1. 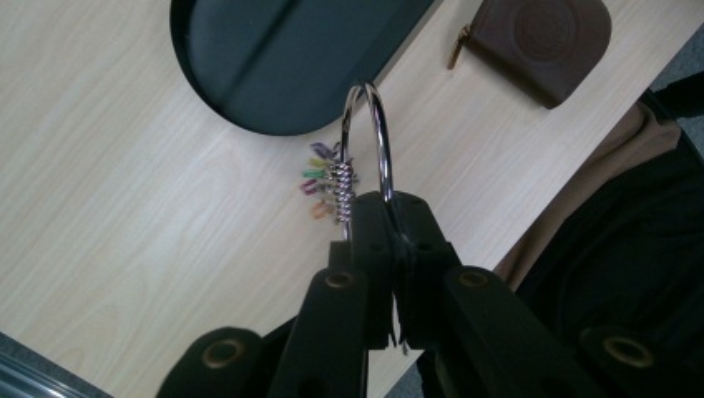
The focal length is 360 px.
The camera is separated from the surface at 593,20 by 28.8 centimeters.
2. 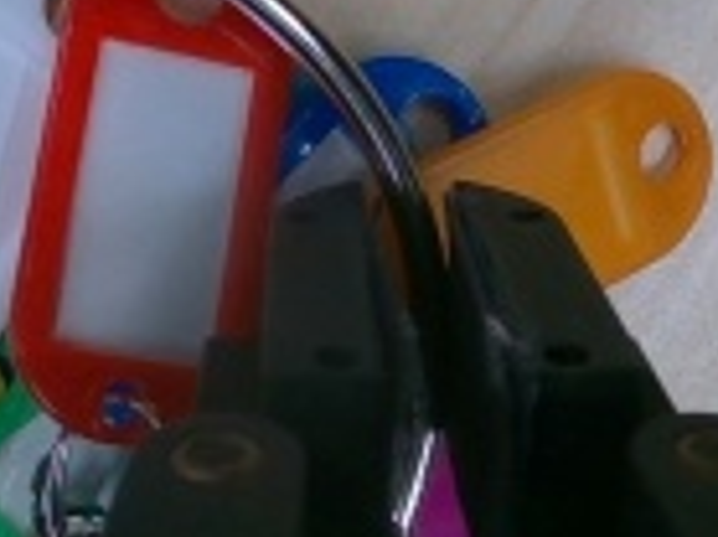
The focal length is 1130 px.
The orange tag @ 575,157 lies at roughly 10.8 centimeters from the camera.
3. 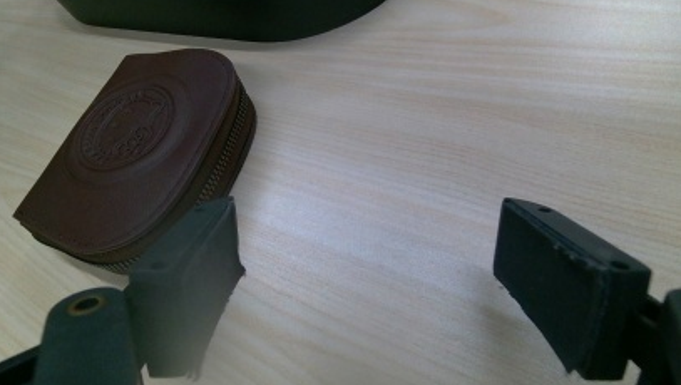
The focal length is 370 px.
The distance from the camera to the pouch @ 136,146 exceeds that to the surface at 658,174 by 2.5 centimeters.
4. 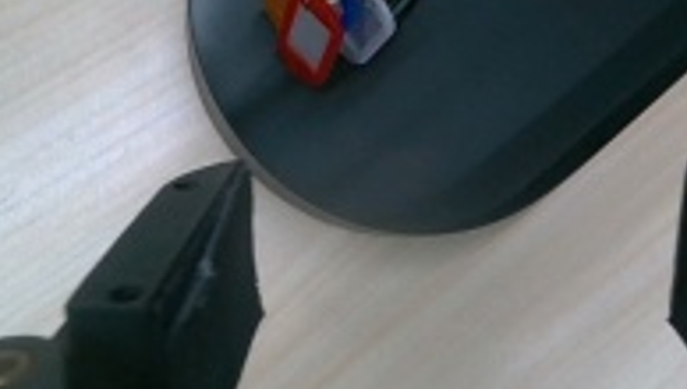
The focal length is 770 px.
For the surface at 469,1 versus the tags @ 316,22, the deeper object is the surface at 469,1.
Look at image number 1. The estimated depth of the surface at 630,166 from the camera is 39.8 centimeters.
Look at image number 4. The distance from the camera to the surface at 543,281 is 28.3 centimeters.
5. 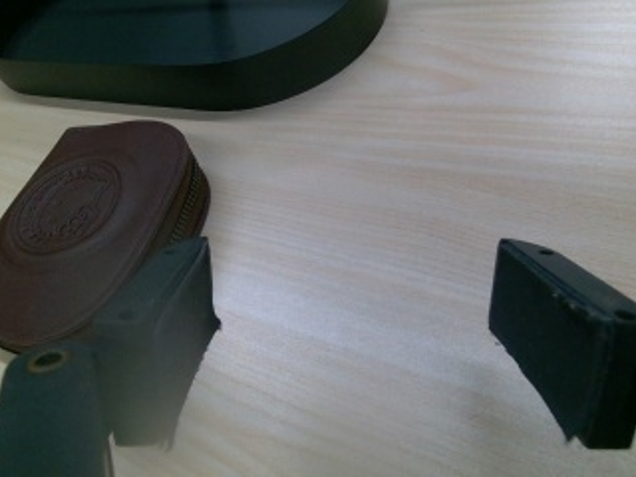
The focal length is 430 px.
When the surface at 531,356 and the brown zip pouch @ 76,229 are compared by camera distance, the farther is the brown zip pouch @ 76,229.
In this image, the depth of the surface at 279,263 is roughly 17.2 centimeters.
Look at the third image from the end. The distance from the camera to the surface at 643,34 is 15.3 centimeters.
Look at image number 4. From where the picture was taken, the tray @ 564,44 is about 29.3 centimeters away.
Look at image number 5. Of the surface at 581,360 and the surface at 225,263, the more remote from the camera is the surface at 225,263.
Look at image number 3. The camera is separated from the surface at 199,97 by 15.8 centimeters.
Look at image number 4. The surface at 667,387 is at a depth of 28.8 centimeters.
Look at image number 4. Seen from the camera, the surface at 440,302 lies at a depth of 27.4 centimeters.
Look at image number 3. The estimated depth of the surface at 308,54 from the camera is 19.4 centimeters.
